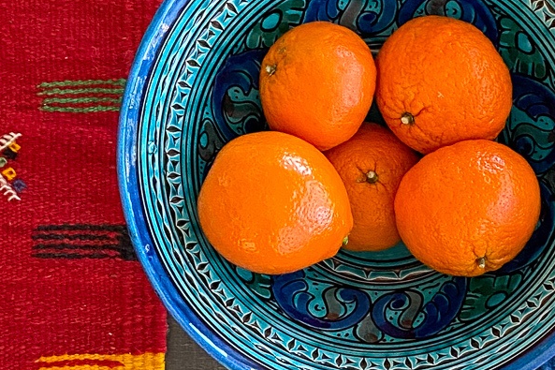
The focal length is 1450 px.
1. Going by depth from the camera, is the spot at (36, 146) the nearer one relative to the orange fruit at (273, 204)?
no
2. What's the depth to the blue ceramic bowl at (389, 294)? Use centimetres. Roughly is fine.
74
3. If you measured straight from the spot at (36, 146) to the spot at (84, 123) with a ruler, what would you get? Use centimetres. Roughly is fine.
3
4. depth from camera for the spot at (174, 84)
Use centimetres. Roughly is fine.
73
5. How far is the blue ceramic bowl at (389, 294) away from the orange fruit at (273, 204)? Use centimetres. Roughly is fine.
10
